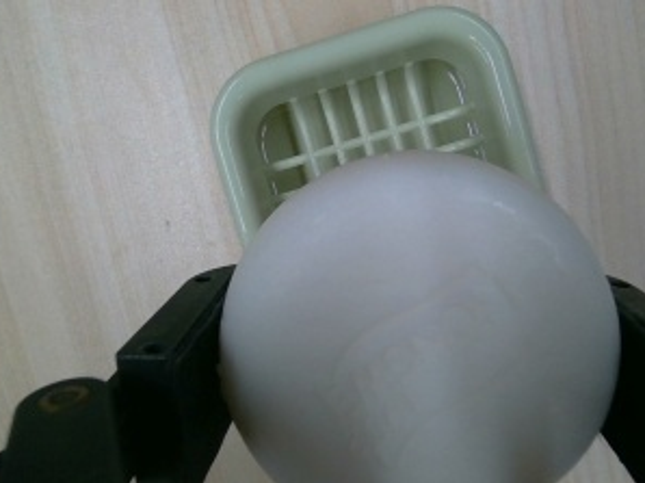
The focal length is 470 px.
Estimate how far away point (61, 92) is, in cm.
15.9
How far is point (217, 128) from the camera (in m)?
0.126
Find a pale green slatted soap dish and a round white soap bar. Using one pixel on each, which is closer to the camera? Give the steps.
Pale green slatted soap dish: pixel (403, 85), depth ≈ 13.9 cm
Round white soap bar: pixel (418, 351), depth ≈ 6.6 cm
Compare the depths: 6.6 < 13.9
Closer: round white soap bar
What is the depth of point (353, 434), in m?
0.069
